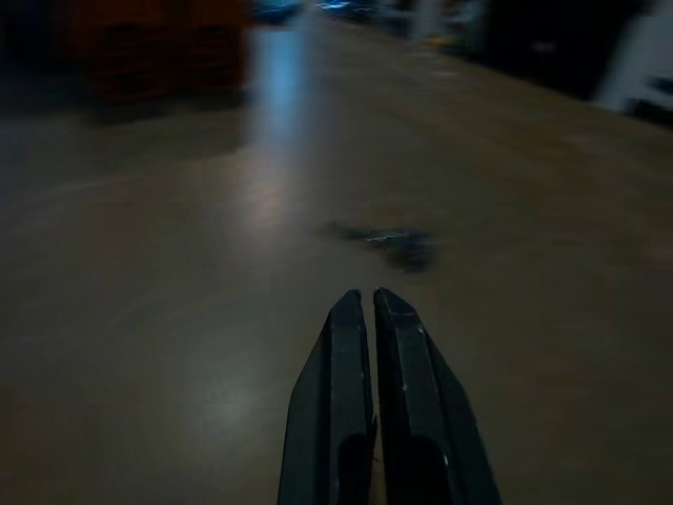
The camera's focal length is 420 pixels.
What is the distance between the camera and the key at (394, 241)?
1) 0.13 m
2) 0.08 m
3) 0.21 m
4) 0.35 m
3)
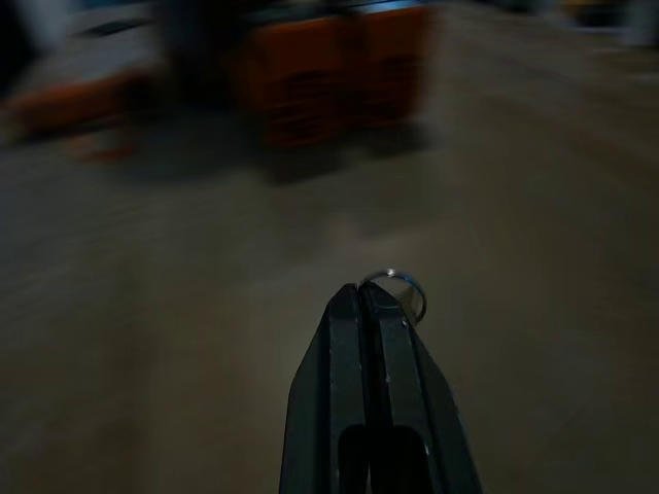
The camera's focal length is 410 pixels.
What is the distance between the camera and pixel (296, 442)?
1) 0.07 m
2) 0.03 m
1)
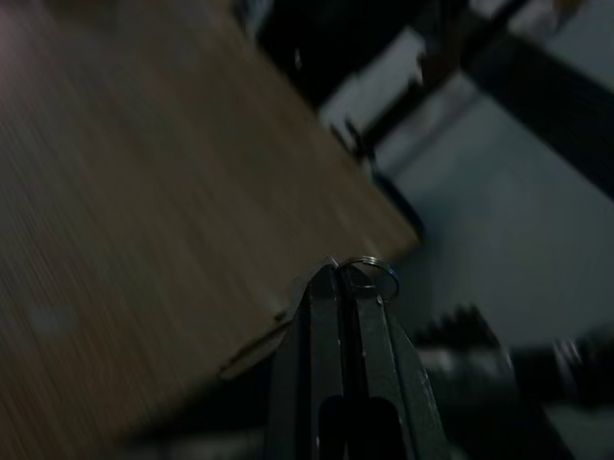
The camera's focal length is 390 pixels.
What is the distance between the camera and pixel (391, 321)?
1) 0.08 m
2) 0.05 m
1)
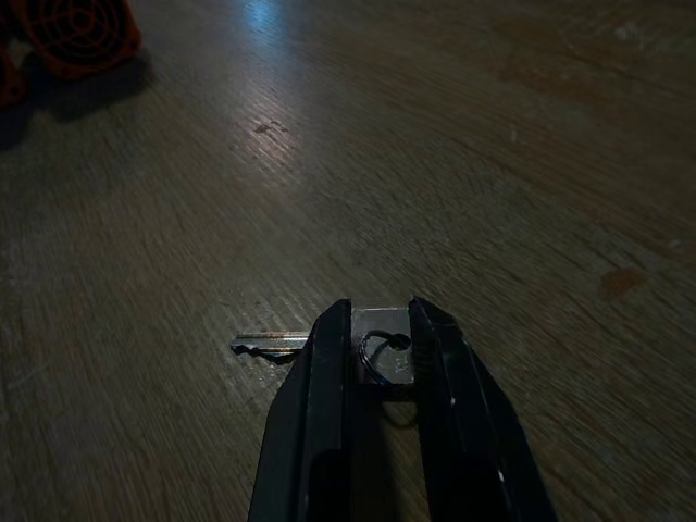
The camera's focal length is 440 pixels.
What is the distance between the camera and pixel (635, 476)?
1) 0.19 m
2) 0.09 m
3) 0.04 m
2)
